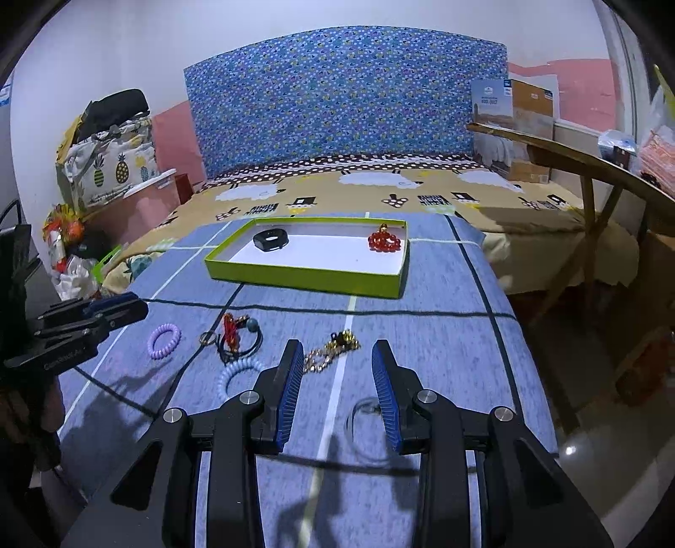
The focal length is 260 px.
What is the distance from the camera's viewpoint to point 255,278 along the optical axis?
334 mm

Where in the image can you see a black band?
(271, 240)

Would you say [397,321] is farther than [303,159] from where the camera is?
No

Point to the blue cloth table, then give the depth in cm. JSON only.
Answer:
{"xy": [443, 337], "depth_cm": 23.4}

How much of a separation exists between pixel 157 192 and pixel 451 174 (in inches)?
54.62

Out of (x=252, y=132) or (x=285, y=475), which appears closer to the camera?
(x=285, y=475)

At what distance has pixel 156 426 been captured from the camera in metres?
0.06

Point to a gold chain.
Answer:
(331, 352)

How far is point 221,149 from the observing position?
1.35m

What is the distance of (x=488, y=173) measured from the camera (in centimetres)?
103.1

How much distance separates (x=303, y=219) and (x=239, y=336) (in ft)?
0.81

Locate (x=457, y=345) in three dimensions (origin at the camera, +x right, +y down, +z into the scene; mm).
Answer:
(116, 59, 224)

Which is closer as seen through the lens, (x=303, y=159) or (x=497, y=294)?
(x=497, y=294)

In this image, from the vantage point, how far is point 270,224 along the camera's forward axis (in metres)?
0.46

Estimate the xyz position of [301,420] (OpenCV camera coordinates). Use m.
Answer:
(-0.027, 0.107, 0.181)

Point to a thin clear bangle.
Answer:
[365,417]

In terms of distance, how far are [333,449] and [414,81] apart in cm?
158.7

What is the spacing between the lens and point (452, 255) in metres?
0.35

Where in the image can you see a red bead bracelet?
(384, 241)

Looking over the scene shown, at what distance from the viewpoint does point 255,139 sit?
1.32 metres

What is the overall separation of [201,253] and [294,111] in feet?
3.90

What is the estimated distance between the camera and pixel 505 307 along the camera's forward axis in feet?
0.83

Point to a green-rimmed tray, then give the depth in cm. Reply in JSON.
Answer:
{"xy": [304, 279], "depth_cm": 31.0}
